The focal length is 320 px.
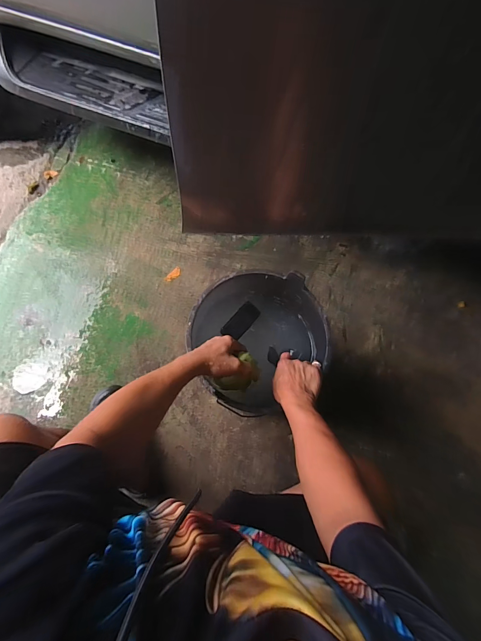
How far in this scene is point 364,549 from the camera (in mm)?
336

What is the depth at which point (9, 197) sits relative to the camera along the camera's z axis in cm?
111.5

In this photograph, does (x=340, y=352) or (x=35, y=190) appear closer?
(x=340, y=352)

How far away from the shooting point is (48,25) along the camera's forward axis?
0.793 meters

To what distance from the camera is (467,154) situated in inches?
35.64

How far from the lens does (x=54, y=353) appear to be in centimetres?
92.7

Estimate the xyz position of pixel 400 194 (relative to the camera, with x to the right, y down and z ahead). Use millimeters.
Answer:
(512, -403, 1031)

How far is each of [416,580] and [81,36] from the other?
127.3 centimetres

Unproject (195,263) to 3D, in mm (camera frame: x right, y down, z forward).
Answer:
(-144, -185, 1040)

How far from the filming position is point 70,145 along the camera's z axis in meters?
1.183

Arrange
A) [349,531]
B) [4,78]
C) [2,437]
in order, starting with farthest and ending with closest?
[4,78], [2,437], [349,531]

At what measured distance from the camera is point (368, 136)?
1.000m

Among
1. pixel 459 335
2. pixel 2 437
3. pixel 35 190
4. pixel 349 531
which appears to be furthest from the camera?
pixel 35 190

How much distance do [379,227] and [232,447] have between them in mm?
844

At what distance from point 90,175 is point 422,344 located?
1.241 m

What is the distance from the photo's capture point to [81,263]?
3.351ft

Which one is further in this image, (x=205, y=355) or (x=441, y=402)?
(x=441, y=402)

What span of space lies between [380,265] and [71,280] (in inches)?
39.27

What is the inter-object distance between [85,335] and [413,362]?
990mm

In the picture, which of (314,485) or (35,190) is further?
(35,190)

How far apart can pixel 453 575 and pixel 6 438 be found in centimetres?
108.2

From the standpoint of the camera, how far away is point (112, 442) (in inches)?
15.90

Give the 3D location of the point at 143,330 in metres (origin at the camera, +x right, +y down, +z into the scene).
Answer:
(-0.288, 0.030, 0.955)
